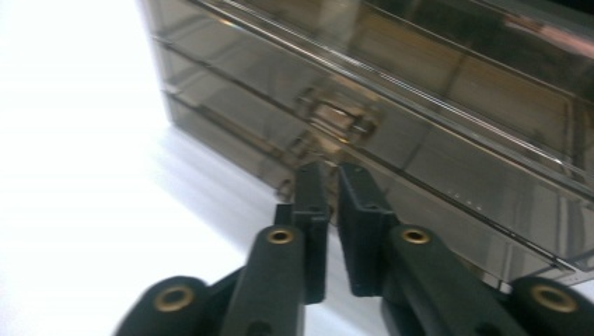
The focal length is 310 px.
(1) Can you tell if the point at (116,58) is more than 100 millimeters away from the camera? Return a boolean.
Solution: true
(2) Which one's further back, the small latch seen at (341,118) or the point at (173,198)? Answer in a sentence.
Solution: Of the two, the small latch seen at (341,118) and the point at (173,198), the farther is the point at (173,198).
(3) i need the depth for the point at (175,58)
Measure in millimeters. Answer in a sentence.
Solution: The depth of the point at (175,58) is 170 millimeters.
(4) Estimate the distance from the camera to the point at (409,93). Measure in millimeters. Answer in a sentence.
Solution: Looking through the camera, the point at (409,93) is about 113 millimeters away.
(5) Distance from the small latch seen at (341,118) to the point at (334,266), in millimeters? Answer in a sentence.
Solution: Measured point to point, the point at (334,266) and the small latch seen at (341,118) are 92 millimeters apart.
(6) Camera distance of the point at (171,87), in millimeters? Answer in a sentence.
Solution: Seen from the camera, the point at (171,87) lies at a depth of 191 millimeters.
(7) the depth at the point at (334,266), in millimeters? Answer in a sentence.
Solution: The camera's distance to the point at (334,266) comes out to 176 millimeters.
